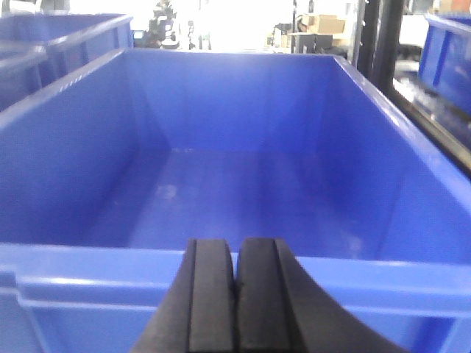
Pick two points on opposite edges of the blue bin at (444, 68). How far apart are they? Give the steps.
Real size ≈ 18.7 cm
Edge pixels: (444, 17), (444, 97)
Apparent size = 97 − 17 = 80 px
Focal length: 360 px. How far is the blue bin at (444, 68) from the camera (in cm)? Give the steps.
Depth = focal length × real size / apparent size = 360 × 18.7 / 80 = 84.2 cm
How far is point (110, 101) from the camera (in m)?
0.512
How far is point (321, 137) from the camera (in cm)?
60.4
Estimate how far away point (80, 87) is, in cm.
42.9
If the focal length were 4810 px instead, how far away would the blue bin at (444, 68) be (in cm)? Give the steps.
Depth = focal length × real size / apparent size = 4810 × 18.7 / 80 = 1124.3 cm
